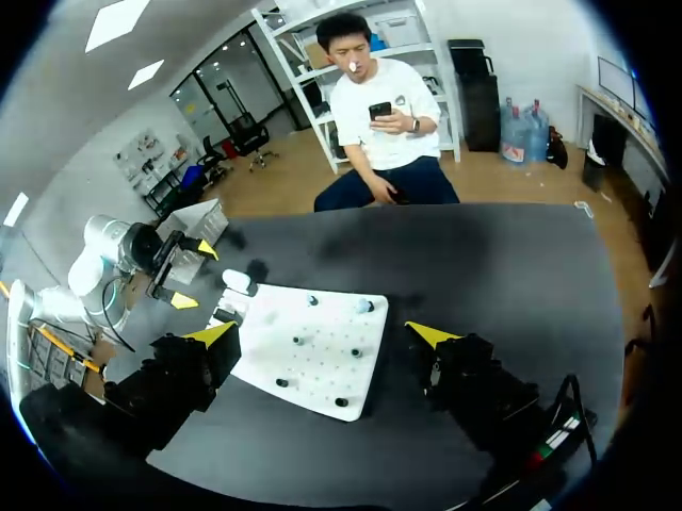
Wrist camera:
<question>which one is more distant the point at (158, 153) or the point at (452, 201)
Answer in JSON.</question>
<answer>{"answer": "point at (158, 153)"}</answer>
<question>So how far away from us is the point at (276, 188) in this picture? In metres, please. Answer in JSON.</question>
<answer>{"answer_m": 2.40}</answer>
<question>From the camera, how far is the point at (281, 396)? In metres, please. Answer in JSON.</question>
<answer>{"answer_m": 0.23}</answer>
